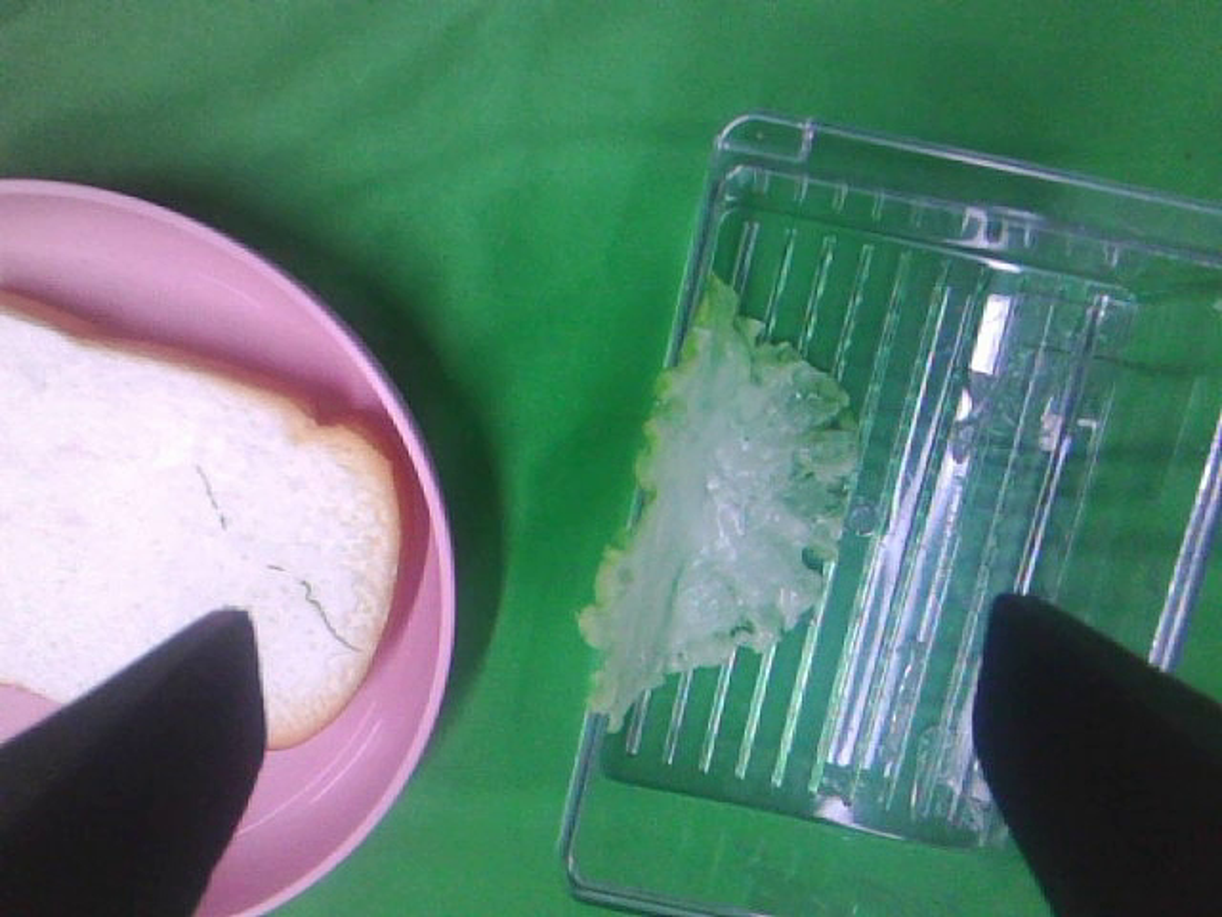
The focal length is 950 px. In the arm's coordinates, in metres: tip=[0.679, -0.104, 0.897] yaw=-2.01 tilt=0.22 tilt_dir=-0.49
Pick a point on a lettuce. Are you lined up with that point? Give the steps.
Lettuce: at (749, 459)
Going straight down, the gripper lands at: (593, 459)
Error right in the image: about 0.043 m
Error up in the image: about 0.002 m
Image right, in the arm's axes = (cos(yaw), sin(yaw)) = (cos(-2.01), sin(-2.01)) = (-0.425, -0.905)
Image up, in the arm's axes = (-sin(yaw), cos(yaw)) = (0.905, -0.425)
Move = error right * image right + error up * image up = 0.043 * (-0.425, -0.905) + 0.002 * (0.905, -0.425) = (-0.016, -0.040) m
Target = tip + move = (0.679, -0.104) + (-0.016, -0.040) = (0.663, -0.144) m
Length of the move = sqrt((-0.016)^2 + (-0.040)^2) = 0.043 m
Lined up (within 0.02 m)? 0.043 >= 0.02, so no
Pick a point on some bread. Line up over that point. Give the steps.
Bread: at (172, 488)
Going straight down, the gripper lands at: (593, 459)
Error right in the image: about -0.107 m
Error up in the image: about -0.004 m
Image right, in the arm's axes = (cos(yaw), sin(yaw)) = (cos(-2.01), sin(-2.01)) = (-0.425, -0.905)
Image up, in the arm's axes = (-sin(yaw), cos(yaw)) = (0.905, -0.425)
Move = error right * image right + error up * image up = -0.107 * (-0.425, -0.905) + (-0.004) * (0.905, -0.425) = (0.042, 0.099) m
Target = tip + move = (0.679, -0.104) + (0.042, 0.099) = (0.721, -0.005) m
Length of the move = sqrt(0.042^2 + 0.099^2) = 0.108 m
Already lined up (within 0.02 m)? 0.108 >= 0.02, so no
